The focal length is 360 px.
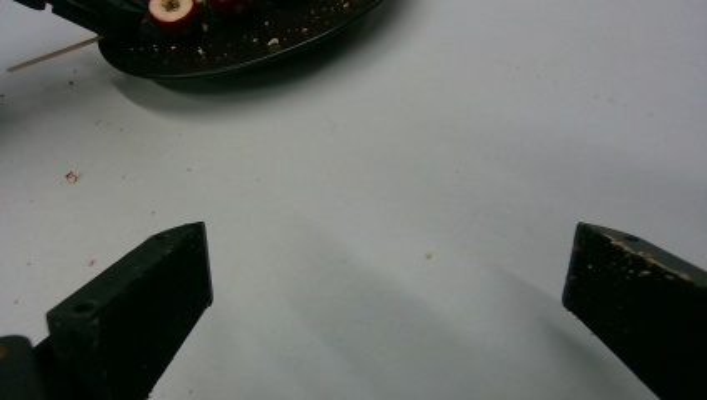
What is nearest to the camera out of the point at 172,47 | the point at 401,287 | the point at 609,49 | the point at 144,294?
the point at 144,294

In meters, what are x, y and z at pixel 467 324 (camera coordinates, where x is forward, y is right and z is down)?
(0.108, 0.035, 0.037)

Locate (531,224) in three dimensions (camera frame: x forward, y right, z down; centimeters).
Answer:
(12.2, 6.1, 0.8)

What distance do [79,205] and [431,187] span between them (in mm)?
163

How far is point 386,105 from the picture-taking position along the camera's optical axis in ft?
0.55

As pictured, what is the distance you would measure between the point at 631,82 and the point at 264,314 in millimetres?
172

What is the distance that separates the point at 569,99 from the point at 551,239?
0.07 meters

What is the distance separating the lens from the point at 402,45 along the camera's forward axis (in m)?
0.19

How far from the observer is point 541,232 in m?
0.12

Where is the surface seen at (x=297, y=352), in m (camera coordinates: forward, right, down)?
(0.113, -0.017, 0.047)

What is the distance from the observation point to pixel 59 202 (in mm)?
174

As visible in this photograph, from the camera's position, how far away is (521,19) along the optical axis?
187 millimetres

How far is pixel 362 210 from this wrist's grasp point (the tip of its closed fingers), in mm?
27

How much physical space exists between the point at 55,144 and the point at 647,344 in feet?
0.88

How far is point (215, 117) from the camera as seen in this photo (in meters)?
0.19

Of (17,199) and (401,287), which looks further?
(17,199)

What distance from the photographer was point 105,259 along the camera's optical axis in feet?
0.49

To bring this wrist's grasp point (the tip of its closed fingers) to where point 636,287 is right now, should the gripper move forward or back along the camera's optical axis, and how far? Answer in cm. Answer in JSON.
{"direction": "back", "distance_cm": 4.5}

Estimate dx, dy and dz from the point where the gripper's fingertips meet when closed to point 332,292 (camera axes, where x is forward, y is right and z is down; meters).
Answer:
(0.010, -0.015, 0.023)

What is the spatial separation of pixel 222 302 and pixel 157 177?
79 millimetres

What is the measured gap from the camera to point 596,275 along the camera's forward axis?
0.252ft

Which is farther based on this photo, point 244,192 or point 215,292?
point 244,192

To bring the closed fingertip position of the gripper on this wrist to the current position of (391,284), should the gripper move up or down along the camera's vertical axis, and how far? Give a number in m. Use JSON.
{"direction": "down", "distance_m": 0.019}

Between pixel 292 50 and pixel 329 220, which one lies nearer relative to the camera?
pixel 329 220

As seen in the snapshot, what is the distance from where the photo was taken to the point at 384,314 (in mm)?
114

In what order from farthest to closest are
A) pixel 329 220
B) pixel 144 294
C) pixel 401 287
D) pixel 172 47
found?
1. pixel 172 47
2. pixel 329 220
3. pixel 401 287
4. pixel 144 294

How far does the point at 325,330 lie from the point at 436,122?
0.10m
